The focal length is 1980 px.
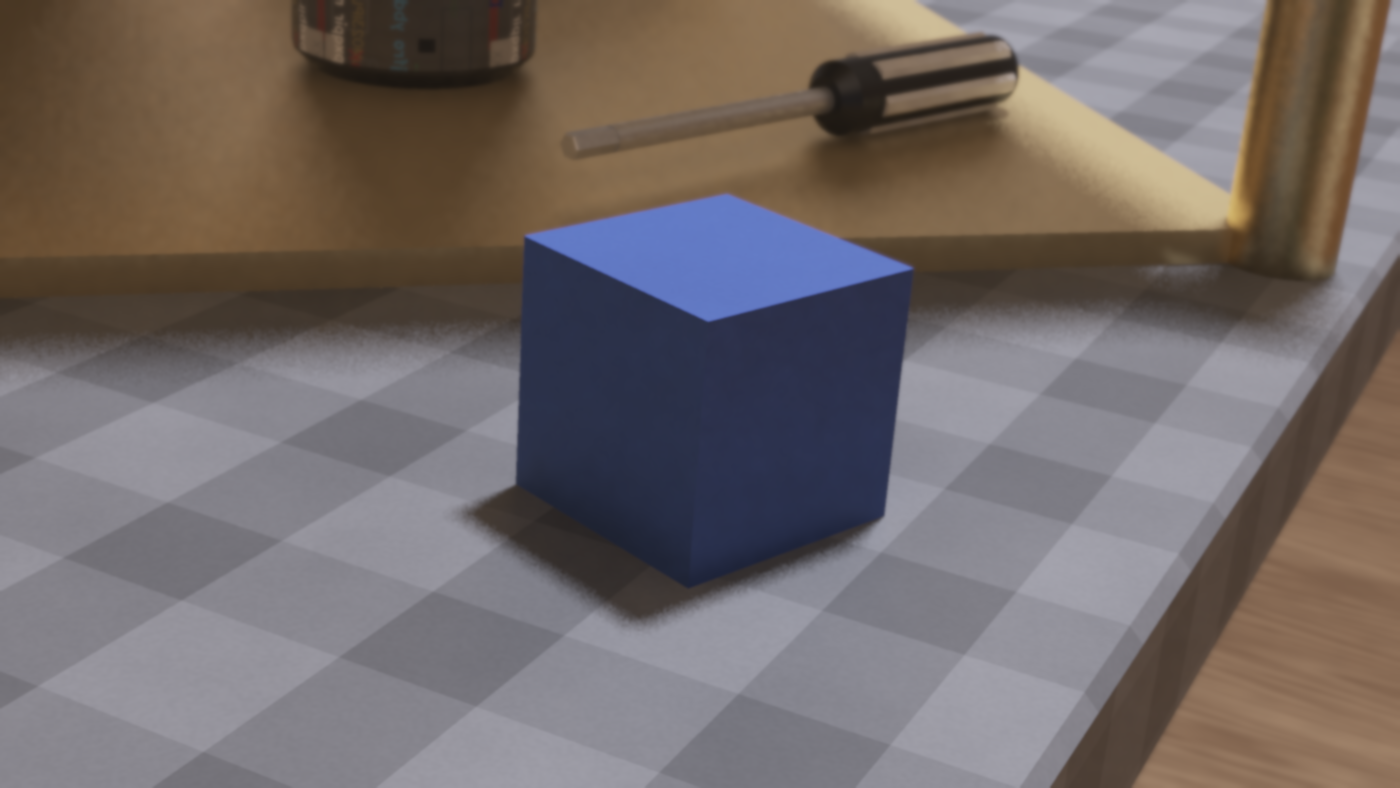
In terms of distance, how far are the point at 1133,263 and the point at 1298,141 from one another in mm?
36

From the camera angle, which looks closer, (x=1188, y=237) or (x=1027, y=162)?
(x=1188, y=237)

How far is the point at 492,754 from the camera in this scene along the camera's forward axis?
204 mm

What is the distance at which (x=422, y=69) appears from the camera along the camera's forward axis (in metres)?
0.41

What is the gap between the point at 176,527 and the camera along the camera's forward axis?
24.5 cm

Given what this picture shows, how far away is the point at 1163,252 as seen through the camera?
14.35 inches

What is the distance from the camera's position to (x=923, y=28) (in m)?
0.51

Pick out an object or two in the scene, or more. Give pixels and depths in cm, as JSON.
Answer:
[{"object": "cube", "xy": [709, 382], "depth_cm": 22.9}]

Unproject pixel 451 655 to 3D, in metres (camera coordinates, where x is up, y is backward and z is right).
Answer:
(-0.029, -0.221, -0.028)

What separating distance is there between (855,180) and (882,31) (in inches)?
5.25

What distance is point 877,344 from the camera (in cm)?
24.8

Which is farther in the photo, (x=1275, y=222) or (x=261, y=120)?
(x=261, y=120)

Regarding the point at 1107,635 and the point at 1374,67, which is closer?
the point at 1107,635

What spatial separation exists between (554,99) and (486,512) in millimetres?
181

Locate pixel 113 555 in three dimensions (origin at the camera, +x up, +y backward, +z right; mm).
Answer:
(-19, -237, -70)

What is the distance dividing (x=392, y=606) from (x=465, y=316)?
0.310ft

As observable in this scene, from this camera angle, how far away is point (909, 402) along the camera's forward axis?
0.975 feet

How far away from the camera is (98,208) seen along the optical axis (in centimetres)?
33.3
